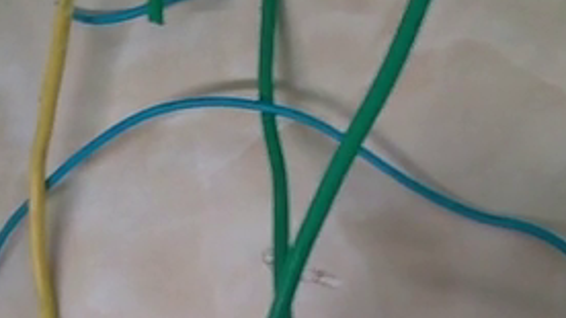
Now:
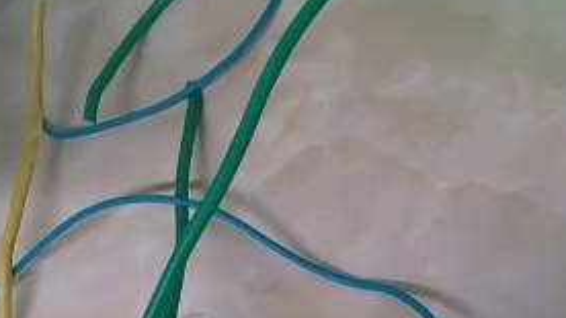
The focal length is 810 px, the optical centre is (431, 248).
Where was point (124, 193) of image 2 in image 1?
[179, 96]
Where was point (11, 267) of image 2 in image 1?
[43, 182]
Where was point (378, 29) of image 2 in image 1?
out of view
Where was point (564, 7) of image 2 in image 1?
out of view
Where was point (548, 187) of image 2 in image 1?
out of view
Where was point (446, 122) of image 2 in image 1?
out of view
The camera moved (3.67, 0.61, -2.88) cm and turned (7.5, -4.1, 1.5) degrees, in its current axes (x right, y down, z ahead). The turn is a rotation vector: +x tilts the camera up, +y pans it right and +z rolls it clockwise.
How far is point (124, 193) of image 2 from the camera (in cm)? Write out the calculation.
Same point in image 1: (179, 96)
Lens distortion: small
Corrected for the turn = (179, 96) rotated by (-7.5, 4.1, -1.5) degrees = (242, 211)
Parallax in x = 242 − 124 = 118 px
Pixels from centre = 242 − 431 = -189 px
Depth = (focal length × move right − pixels from centre × move ahead) / parallax = (810 × 3.67 − (-189) × (-2.88)) / 118 = (2972.7 − 544.32) / 118 = 2428.38 / 118 = 20.6 cm
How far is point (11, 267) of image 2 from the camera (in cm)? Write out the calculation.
Same point in image 1: (43, 182)
Lens distortion: small
Corrected for the turn = (43, 182) rotated by (-7.5, 4.1, -1.5) degrees = (112, 298)
Parallax in x = 112 − 11 = 101 px
Pixels from centre = 112 − 431 = -319 px
Depth = (focal length × move right − pixels from centre × move ahead) / parallax = (810 × 3.67 − (-319) × (-2.88)) / 101 = (2972.7 − 918.72) / 101 = 2053.98 / 101 = 20.3 cm
